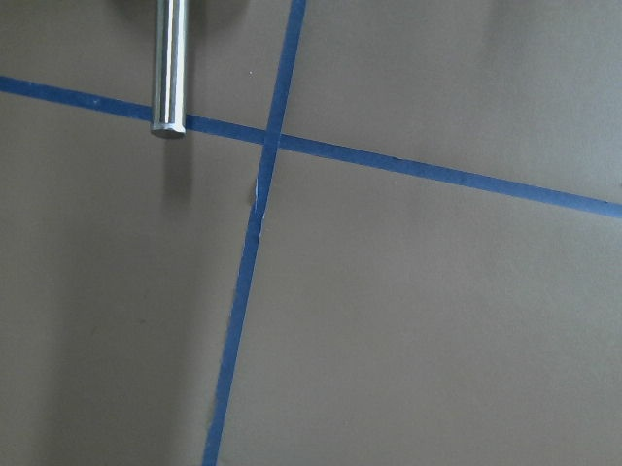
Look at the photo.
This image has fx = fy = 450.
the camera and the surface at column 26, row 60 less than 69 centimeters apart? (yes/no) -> yes
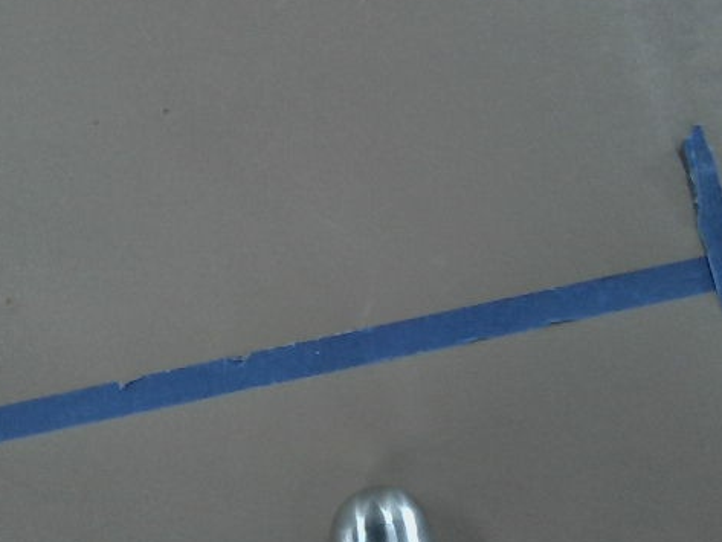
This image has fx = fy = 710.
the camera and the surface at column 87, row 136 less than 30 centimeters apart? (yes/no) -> yes
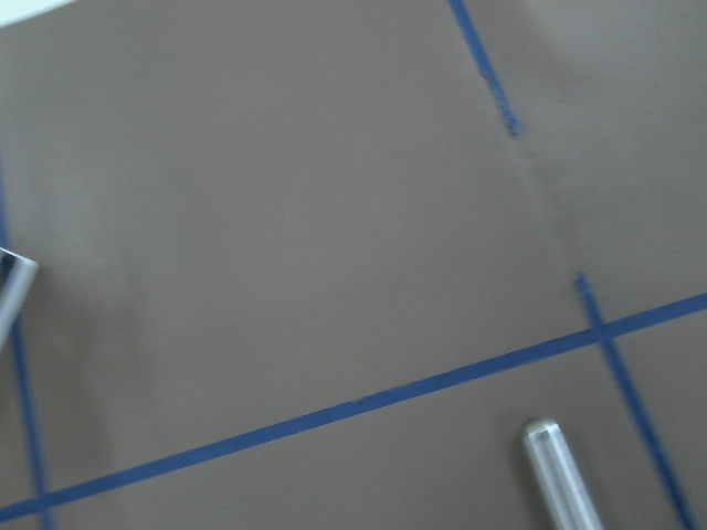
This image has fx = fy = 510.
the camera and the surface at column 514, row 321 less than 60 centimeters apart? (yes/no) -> yes
